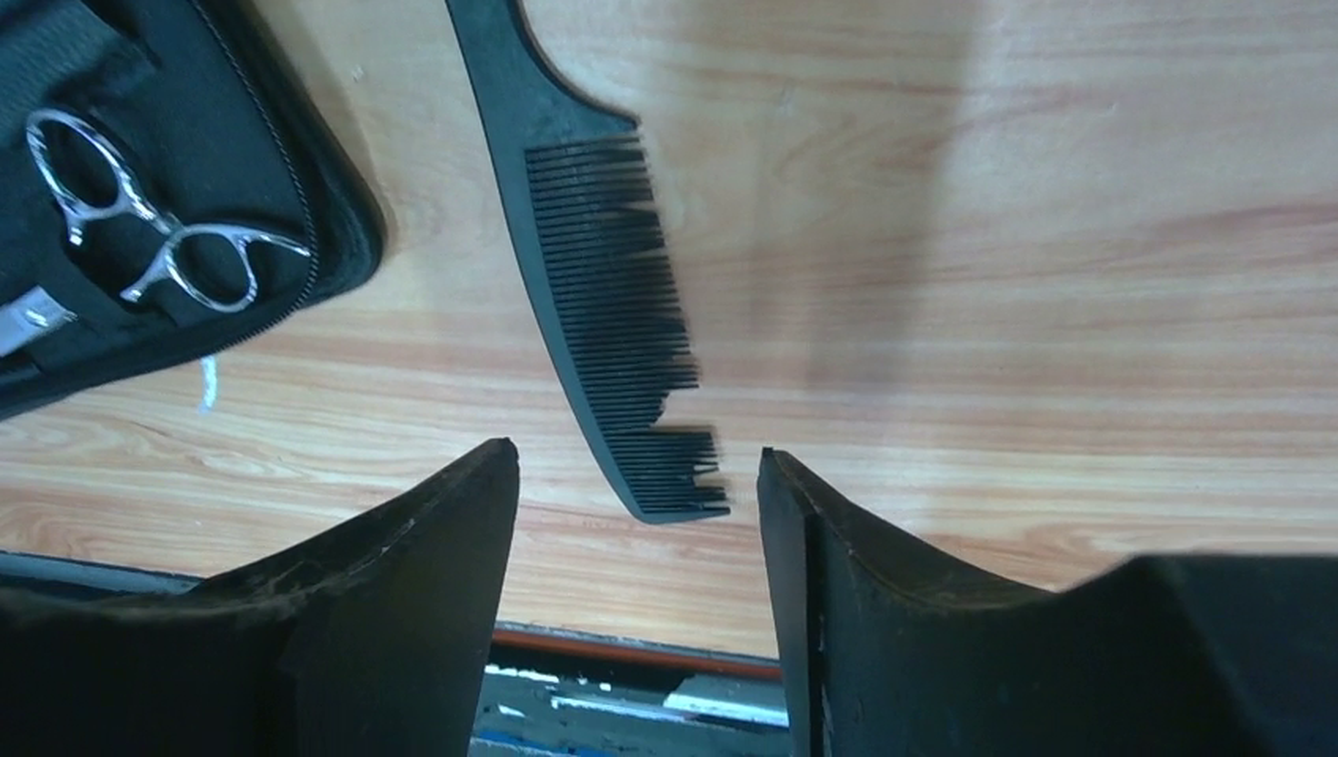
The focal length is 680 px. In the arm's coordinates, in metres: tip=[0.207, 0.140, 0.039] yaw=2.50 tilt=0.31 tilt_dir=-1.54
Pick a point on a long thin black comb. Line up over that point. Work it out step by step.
Long thin black comb: at (564, 145)
Going straight down, the gripper lands at: (660, 383)
Offset right in the image ≈ -0.019 m
Offset up in the image ≈ 0.058 m
Image right, in the arm's axes = (cos(yaw), sin(yaw)) = (cos(2.50), sin(2.50)) = (-0.801, 0.598)
Image up, in the arm's axes = (-sin(yaw), cos(yaw)) = (-0.598, -0.801)
Move = offset right × image right + offset up × image up = -0.019 × (-0.801, 0.598) + 0.058 × (-0.598, -0.801) = (-0.019, -0.058) m
Goal = tip + move = (0.207, 0.140) + (-0.019, -0.058) = (0.188, 0.082) m
Distance to move = √((-0.019)² + (-0.058)²) = 0.061 m
Lined up before moving (within 0.02 m)? 0.061 ≥ 0.02, so no
